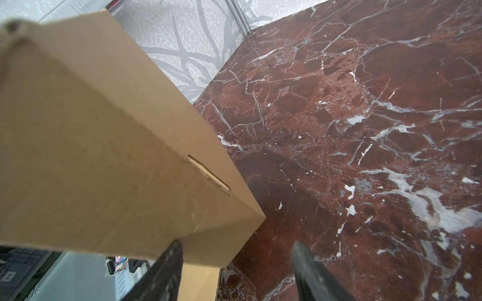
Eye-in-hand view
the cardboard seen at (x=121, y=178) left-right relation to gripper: left
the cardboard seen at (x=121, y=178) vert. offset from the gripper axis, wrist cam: up: 5cm
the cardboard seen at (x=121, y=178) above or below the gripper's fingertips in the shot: above
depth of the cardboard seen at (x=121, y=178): 6cm
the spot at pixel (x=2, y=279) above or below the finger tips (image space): below
